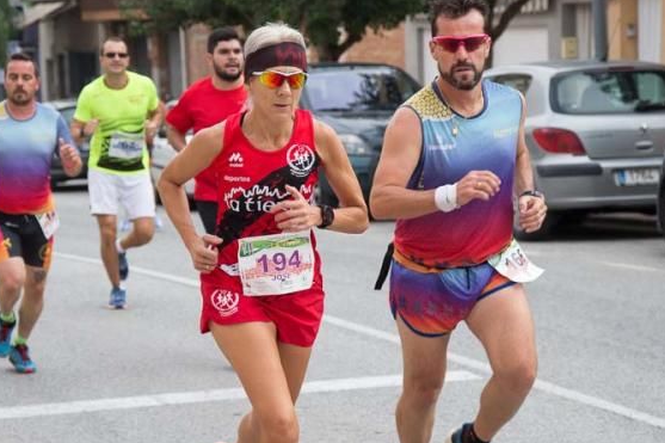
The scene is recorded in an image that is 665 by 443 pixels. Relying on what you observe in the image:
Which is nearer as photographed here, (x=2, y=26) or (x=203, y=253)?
(x=203, y=253)

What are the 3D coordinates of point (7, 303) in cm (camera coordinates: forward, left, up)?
(1018, 183, -46)

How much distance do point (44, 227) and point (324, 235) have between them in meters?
8.82

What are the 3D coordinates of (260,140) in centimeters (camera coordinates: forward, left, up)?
(575, 23, 26)

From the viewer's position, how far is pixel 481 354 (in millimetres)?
10510

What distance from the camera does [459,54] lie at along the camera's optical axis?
5893 mm

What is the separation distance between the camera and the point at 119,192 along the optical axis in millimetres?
12478

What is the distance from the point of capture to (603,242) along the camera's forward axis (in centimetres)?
1711

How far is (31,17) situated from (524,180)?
184 ft

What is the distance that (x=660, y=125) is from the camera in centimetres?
1712

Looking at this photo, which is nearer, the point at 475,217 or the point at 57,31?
the point at 475,217

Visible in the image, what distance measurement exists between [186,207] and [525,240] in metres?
12.0

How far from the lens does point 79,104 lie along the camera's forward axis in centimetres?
1241

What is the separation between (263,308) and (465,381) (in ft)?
13.0

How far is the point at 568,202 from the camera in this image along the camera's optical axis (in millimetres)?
16806

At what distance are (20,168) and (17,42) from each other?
5087 cm

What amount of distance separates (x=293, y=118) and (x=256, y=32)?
0.96ft

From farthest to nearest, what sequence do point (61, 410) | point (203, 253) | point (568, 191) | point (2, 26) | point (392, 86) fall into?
1. point (2, 26)
2. point (392, 86)
3. point (568, 191)
4. point (61, 410)
5. point (203, 253)

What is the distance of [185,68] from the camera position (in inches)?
1969

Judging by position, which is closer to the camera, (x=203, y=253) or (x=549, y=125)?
(x=203, y=253)

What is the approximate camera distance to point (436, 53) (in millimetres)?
5949

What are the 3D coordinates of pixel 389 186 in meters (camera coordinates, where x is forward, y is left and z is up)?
(5.90, -0.18, 0.11)

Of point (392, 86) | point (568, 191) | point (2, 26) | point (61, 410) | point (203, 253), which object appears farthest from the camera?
point (2, 26)
